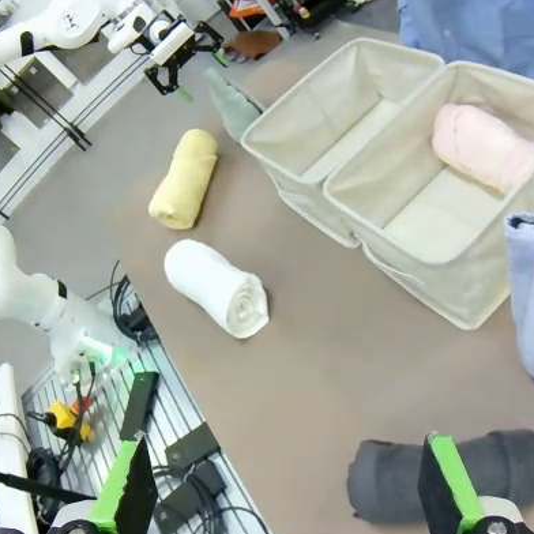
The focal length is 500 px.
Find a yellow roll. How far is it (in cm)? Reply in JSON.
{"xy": [176, 200], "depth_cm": 88.9}
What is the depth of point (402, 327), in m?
0.609
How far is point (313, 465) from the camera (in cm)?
58.3
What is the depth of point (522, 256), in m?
0.389
